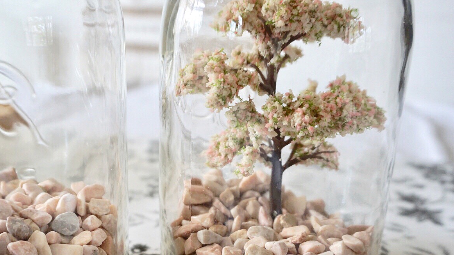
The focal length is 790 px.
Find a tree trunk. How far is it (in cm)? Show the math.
Location: (276, 182)
Opposite edges: (274, 219), (277, 147)
Size in pixels = √((277 - 274)² + (219 - 147)²) = 72 px
Real size ≈ 3.1 cm
Depth = focal length × real size / size in pixels = 790 × 3.1 / 72 = 34.0 cm
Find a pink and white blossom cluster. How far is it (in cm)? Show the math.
Location: (324, 112)
Opposite edges: (264, 115), (380, 108)
Size in pixels = √((380 - 264)² + (115 - 108)²) = 116 px
Real size ≈ 4.6 cm
Depth = focal length × real size / size in pixels = 790 × 4.6 / 116 = 31.3 cm
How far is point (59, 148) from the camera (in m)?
0.382
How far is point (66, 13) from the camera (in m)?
0.328
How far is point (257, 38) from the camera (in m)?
0.316
